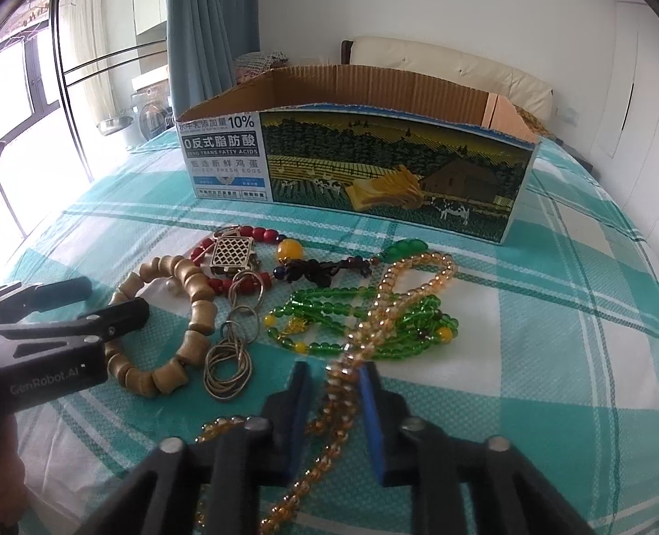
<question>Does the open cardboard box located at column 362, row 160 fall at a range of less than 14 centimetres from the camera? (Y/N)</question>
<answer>N</answer>
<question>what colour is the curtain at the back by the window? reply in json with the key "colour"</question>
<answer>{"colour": "blue"}</answer>
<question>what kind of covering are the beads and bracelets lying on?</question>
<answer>a checked tablecloth</answer>
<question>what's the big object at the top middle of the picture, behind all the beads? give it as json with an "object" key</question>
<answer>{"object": "open cardboard box"}</answer>
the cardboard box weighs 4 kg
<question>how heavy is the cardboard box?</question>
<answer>4 kg</answer>
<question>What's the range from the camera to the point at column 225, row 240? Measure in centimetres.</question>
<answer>17.6 centimetres</answer>
